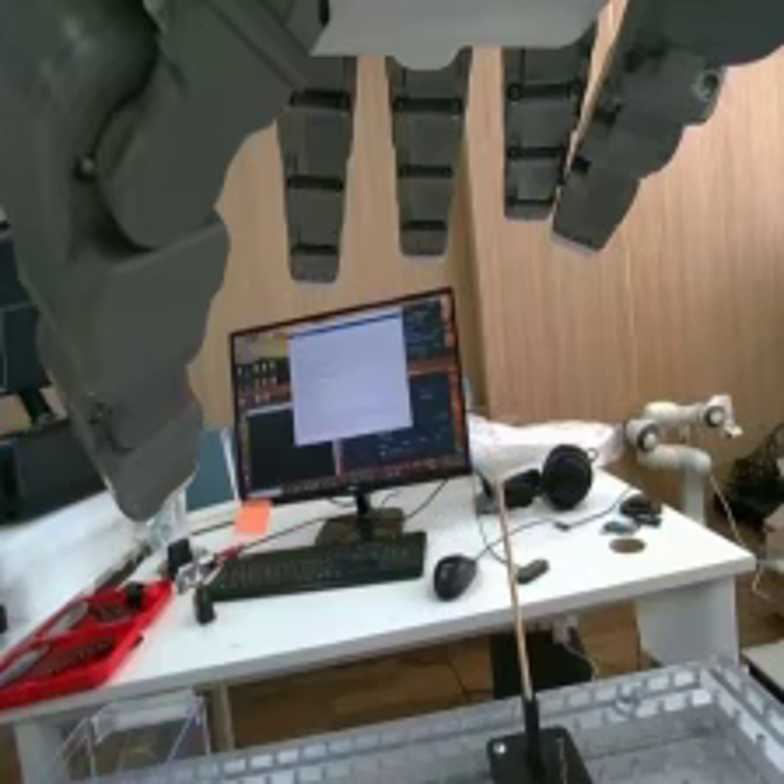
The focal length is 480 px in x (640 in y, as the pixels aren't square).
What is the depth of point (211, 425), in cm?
265.1
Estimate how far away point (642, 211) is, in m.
2.601
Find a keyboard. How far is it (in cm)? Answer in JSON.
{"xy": [323, 568], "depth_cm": 92.1}
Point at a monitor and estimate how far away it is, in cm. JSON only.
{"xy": [362, 400], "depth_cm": 108.5}
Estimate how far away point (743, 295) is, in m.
2.672
